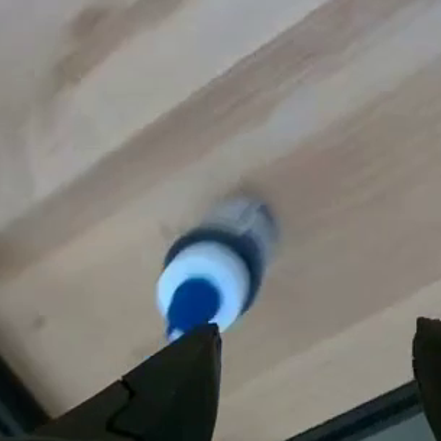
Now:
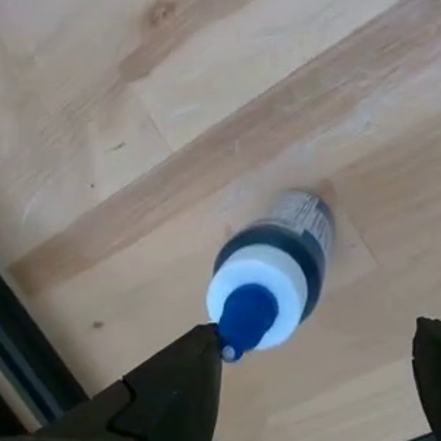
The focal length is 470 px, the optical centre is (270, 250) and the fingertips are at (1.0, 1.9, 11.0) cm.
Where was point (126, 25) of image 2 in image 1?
[59, 30]
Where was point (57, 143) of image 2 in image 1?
out of view
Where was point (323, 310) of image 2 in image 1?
[262, 299]
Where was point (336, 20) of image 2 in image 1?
[255, 30]
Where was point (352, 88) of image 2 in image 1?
[271, 92]
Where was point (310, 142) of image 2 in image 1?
[237, 141]
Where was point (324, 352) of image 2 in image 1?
[262, 336]
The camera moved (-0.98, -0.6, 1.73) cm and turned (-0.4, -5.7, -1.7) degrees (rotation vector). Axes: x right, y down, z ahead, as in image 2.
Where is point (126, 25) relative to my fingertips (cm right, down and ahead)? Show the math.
Match in image 1: (59, 30)
Lens distortion: small
Without the rotation = (59, 30) rotated by (0.4, 5.7, 1.7) degrees = (119, 29)
Parallax in x = 119 - 126 = -7 px, too small to triangulate
Depth by eye ≈ 20.9 cm
Right of the camera = (x - centre x) · depth / focal length = (126 - 270) · 20.9 / 470 = -6.4 cm
Down from the camera = (y - centre y) · depth / focal length = (25 - 250) · 20.9 / 470 = -10.0 cm
From the fingertips = (right, down, depth) - fingertips = (-6.4, -10.0, 20.9) - (1.0, 1.9, 11.0) = (-7.4, -11.9, 9.9) cm
Would the fingertips close on that exact spot? no
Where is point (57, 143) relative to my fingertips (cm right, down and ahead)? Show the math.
Match in image 1: out of view, so can't triangulate
Depth by eye ≈ 23.1 cm
Right of the camera = (x - centre x) · depth / focal length = (57 - 270) · 23.1 / 470 = -10.5 cm
Down from the camera = (y - centre y) · depth / focal length = (143 - 250) · 23.1 / 470 = -5.3 cm
From the fingertips = (right, down, depth) - fingertips = (-10.5, -5.3, 23.1) - (1.0, 1.9, 11.0) = (-11.5, -7.2, 12.1) cm
Would the fingertips close on that exact spot? no
